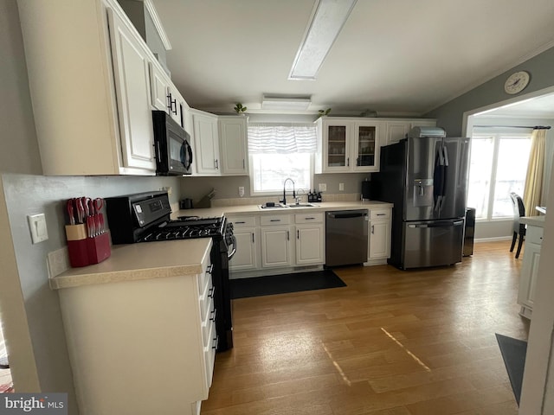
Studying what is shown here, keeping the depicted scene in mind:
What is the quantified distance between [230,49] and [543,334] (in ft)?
9.03

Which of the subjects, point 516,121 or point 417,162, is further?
point 516,121

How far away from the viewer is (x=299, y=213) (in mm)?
3021

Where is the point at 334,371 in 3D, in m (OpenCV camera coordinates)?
(0.40, 1.14, 1.55)

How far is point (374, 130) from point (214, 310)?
3313mm

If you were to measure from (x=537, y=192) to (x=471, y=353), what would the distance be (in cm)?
424

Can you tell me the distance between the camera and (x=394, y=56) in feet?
8.27

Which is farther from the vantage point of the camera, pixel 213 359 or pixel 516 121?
pixel 516 121

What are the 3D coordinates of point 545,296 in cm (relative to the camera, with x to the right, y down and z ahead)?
(58, 19, 48)

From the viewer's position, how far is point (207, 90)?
2.89 metres

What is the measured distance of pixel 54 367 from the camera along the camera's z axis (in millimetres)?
993

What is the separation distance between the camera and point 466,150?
300cm

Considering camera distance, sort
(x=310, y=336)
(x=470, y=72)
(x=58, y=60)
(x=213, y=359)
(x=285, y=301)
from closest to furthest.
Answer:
(x=58, y=60)
(x=213, y=359)
(x=310, y=336)
(x=285, y=301)
(x=470, y=72)

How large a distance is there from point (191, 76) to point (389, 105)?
301cm

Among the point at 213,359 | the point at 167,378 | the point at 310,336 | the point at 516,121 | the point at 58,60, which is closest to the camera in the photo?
the point at 58,60

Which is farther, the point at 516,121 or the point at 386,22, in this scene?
the point at 516,121

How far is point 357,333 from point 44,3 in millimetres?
2697

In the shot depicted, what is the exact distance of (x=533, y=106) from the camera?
3.62 metres

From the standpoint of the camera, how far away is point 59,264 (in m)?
1.05

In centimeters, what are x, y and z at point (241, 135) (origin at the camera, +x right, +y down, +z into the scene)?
(-51, -102, 315)

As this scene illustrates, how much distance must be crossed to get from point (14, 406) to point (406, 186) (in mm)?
3647

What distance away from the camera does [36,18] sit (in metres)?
0.90

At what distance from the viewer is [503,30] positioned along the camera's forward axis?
2256 millimetres
